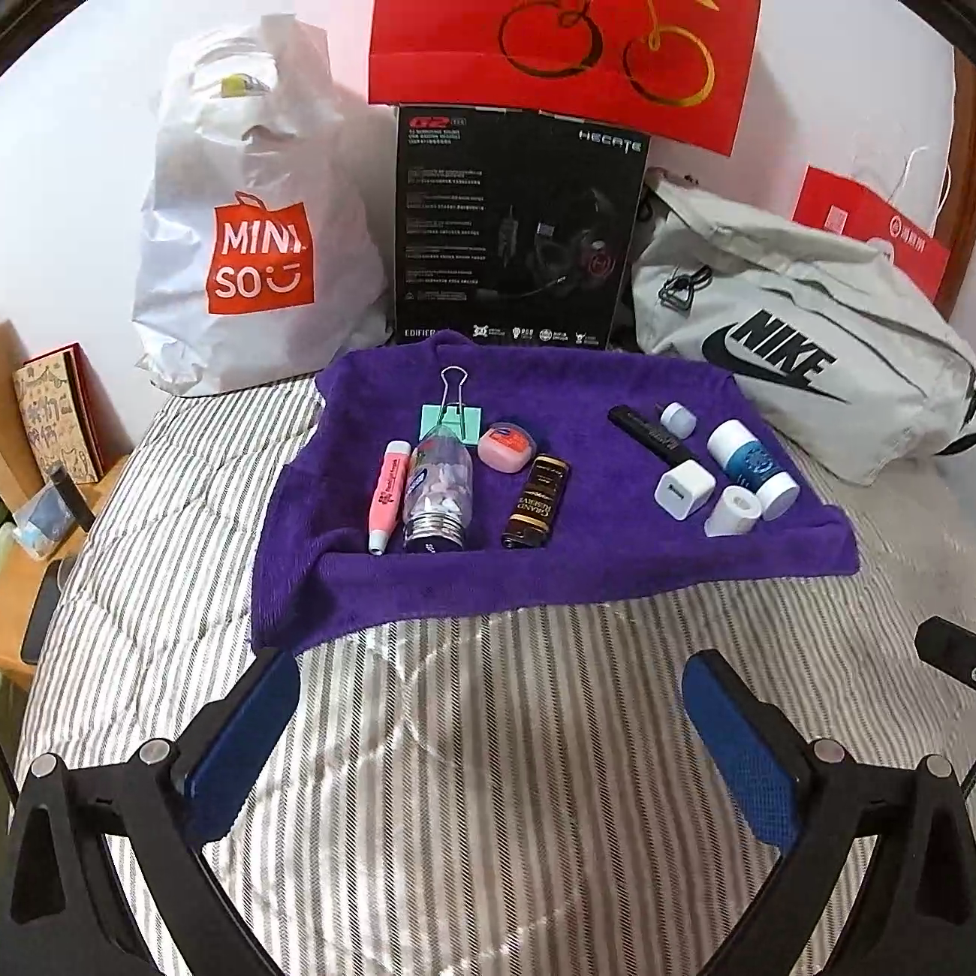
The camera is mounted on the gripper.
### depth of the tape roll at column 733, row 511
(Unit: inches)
10.1

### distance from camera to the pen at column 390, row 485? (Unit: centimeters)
27.2

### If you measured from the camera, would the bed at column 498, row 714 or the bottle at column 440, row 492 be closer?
bed

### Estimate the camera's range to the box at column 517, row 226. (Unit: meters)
0.336

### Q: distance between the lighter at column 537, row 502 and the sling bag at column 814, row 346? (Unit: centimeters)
29.0

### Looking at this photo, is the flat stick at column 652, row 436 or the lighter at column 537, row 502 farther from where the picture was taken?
flat stick

